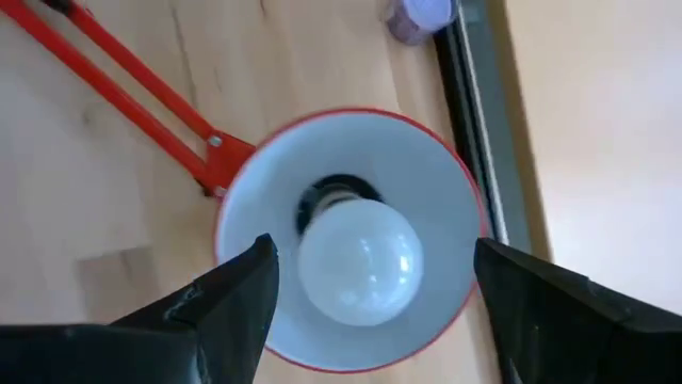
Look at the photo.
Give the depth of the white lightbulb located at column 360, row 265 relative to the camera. 154 millimeters
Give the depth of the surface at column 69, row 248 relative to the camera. 214 millimeters
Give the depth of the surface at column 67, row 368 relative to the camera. 35 millimeters
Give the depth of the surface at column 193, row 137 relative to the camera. 245 millimeters
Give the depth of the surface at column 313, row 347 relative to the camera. 164 millimeters
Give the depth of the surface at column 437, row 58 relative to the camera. 335 millimeters
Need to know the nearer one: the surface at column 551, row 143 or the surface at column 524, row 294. the surface at column 524, row 294
